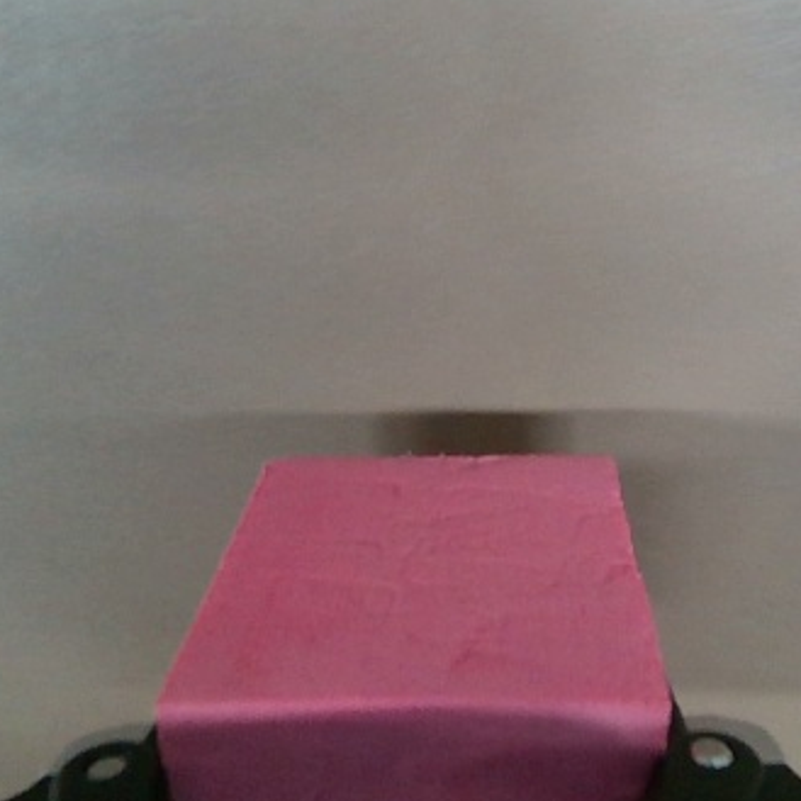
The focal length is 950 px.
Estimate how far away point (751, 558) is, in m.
0.190
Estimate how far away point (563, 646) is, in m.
0.114
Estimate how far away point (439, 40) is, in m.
0.162
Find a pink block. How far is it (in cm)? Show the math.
Position in the image: (417, 702)
Opposite edges: (169, 676), (663, 676)
Size in pixels = 663 - 169 = 494 px
Real size ≈ 5.8 cm
Distance from the camera = focal length * real size / size in pixels = 950 * 5.8 / 494 = 11.2 cm
